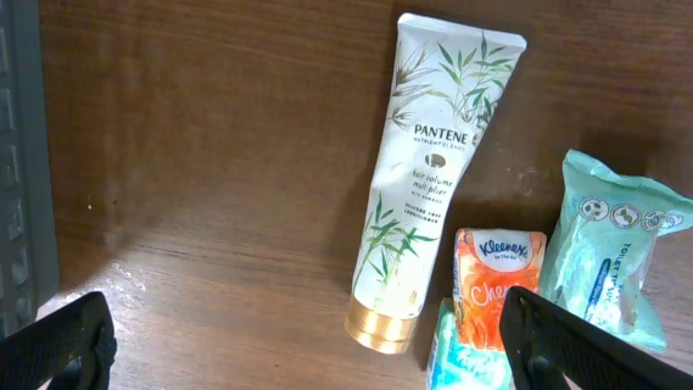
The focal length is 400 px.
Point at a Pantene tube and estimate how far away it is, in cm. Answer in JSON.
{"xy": [456, 59], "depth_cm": 23.4}
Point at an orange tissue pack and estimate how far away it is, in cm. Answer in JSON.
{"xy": [498, 255], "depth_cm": 25.0}
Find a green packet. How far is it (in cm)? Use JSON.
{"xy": [622, 211], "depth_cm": 22.2}
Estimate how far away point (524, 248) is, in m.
0.25
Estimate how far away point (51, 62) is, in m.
0.29
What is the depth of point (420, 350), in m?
0.31
